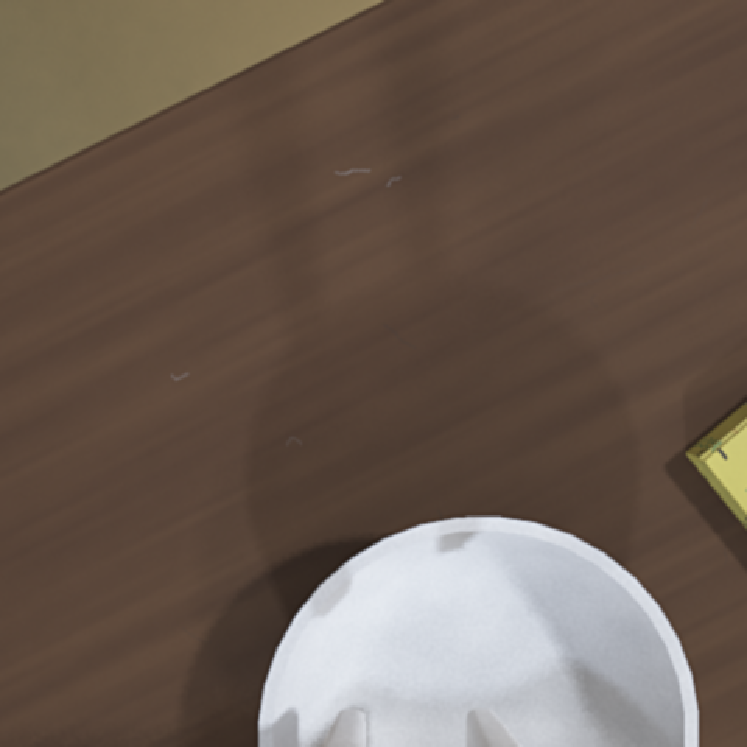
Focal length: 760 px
How far from the camera would you say the bowl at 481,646 is? [inches] Roughly is fine. Digits only. 8
Straight-line distance, gripper fingertips to the point at 229,492? [inches] Roughly is fine. Digits only. 3
How far to the side of the end effector does the point at 21,598 lie? [inches] Roughly is fine. 4 to the left
Checking: how far is the point at 21,598 from my camera right now? [inches] Roughly is fine. Digits only. 8
